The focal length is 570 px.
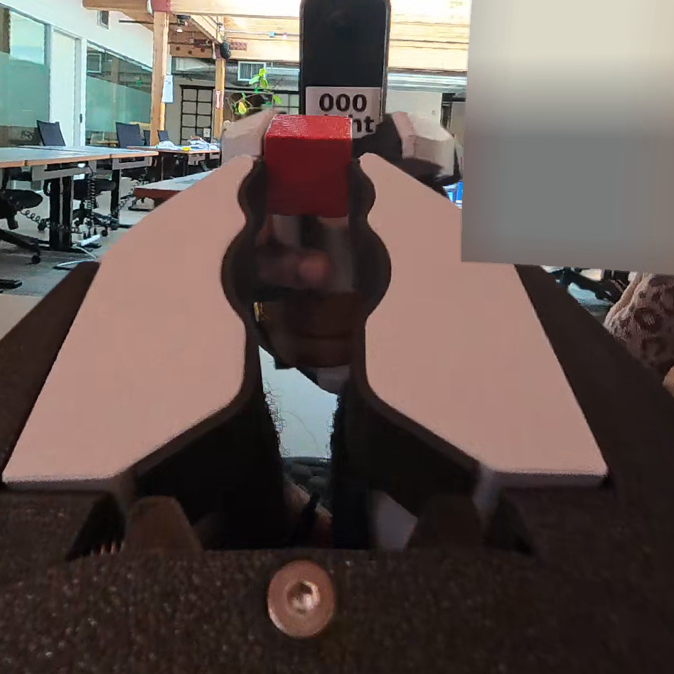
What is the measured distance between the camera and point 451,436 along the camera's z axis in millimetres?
72

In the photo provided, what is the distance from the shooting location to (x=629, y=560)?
64mm

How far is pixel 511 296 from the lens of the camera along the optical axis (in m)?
0.09

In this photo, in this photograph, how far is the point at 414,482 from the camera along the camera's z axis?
7.7cm

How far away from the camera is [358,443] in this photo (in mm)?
83

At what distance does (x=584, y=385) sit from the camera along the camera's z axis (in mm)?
78

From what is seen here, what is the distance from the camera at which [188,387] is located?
7.6 centimetres

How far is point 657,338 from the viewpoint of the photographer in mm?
342
